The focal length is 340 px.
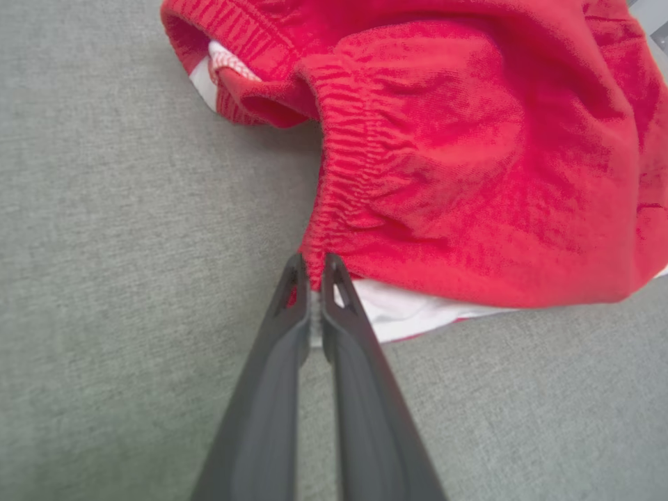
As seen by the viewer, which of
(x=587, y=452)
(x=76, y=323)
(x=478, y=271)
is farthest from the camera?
(x=587, y=452)

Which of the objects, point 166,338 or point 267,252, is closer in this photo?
point 166,338

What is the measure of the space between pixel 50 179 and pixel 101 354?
0.07 metres

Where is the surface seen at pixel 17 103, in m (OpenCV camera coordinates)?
(-0.123, -0.057, 0.121)

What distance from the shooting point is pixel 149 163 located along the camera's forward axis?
13.0 cm

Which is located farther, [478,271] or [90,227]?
[478,271]

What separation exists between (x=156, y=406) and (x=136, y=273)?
0.04 meters

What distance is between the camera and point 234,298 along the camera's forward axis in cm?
12.4

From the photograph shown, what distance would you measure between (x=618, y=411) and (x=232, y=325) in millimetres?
201

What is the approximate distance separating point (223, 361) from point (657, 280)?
271 mm

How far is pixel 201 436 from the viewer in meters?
0.11

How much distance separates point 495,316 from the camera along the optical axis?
163mm

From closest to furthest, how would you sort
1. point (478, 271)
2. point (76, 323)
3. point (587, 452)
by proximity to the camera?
point (76, 323) → point (478, 271) → point (587, 452)

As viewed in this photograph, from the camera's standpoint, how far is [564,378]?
168 millimetres

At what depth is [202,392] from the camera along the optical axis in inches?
4.42

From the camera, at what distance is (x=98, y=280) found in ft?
0.36

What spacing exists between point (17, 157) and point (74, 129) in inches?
0.86

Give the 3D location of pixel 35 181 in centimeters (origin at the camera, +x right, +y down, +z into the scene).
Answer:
(-10.7, -2.5, 11.4)

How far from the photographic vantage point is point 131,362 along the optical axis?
0.11 meters

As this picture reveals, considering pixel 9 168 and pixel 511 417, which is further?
pixel 511 417

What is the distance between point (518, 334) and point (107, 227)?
0.597 ft

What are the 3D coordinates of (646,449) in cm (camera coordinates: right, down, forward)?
(16.6, 10.6, 17.8)

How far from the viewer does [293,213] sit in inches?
5.62
